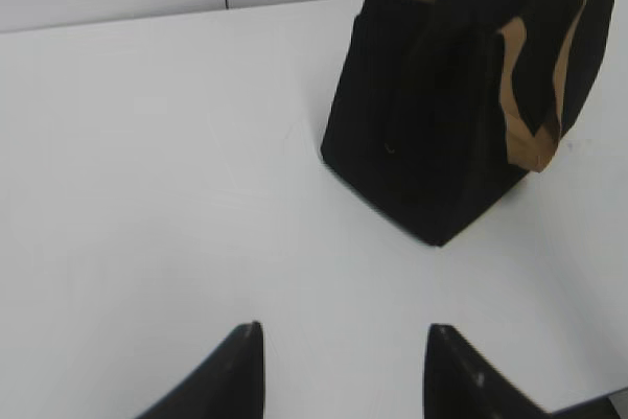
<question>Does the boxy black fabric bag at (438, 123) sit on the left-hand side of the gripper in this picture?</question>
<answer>no</answer>
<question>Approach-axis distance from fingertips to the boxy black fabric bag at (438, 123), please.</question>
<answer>24.3 centimeters</answer>
